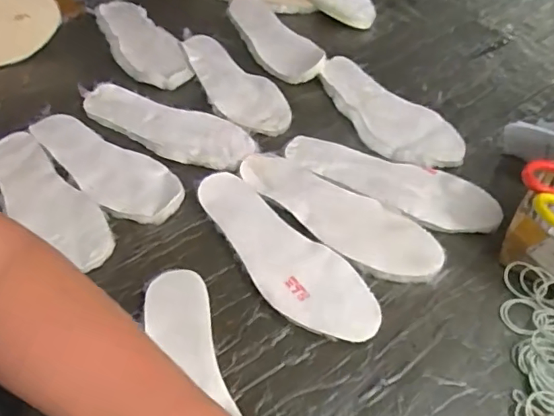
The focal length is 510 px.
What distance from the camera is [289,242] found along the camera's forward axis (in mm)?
591

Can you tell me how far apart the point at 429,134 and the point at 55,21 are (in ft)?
2.06

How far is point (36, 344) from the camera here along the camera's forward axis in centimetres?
33.6

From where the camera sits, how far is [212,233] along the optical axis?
0.62 meters

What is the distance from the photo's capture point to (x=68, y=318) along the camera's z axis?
1.126ft

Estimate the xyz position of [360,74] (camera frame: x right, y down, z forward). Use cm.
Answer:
(13.1, -20.9, 80.3)

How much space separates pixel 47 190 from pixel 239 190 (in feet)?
0.80

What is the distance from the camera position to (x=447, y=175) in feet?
2.14

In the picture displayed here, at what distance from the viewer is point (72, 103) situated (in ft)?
2.54

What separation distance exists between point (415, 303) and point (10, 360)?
0.39 metres

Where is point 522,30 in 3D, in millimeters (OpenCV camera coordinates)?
(431, -312, 902)

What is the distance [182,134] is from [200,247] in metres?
0.19

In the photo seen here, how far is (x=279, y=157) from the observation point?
689 mm

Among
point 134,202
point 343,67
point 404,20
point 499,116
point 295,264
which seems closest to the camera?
point 295,264

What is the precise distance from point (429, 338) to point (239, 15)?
676 millimetres

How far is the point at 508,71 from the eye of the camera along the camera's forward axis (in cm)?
82.5

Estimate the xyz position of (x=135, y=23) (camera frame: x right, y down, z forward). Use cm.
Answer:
(-25.0, -32.7, 90.6)

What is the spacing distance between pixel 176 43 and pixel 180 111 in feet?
0.58

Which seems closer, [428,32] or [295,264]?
[295,264]

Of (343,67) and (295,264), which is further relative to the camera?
(343,67)

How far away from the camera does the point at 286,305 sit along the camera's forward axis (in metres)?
0.54

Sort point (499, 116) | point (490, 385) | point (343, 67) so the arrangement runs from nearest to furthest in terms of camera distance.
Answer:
1. point (490, 385)
2. point (499, 116)
3. point (343, 67)

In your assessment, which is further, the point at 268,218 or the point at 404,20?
the point at 404,20
